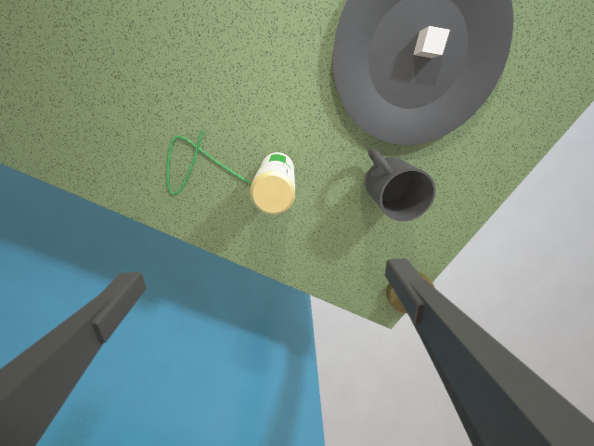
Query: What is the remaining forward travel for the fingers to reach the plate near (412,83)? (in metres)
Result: Approximately 0.321m.
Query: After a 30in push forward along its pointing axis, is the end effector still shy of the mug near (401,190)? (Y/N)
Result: N.
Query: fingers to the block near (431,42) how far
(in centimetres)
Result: Close to 38.2cm.
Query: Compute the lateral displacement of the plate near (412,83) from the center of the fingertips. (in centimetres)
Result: Roughly 19.4cm to the right.
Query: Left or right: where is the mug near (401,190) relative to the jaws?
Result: Right, no doubt.
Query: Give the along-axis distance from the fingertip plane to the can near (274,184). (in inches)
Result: Roughly 7.8in.
